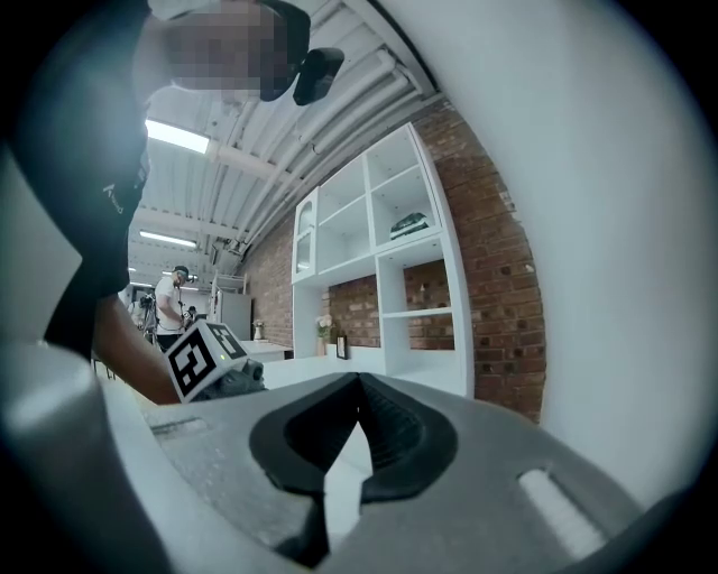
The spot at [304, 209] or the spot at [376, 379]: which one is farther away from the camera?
The spot at [304, 209]

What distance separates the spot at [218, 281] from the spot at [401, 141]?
147.5 in

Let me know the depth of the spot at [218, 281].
110.9 in

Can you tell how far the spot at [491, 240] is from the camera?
26.0 in

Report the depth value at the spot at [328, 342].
47.9 in

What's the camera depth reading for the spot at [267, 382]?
23.4 in

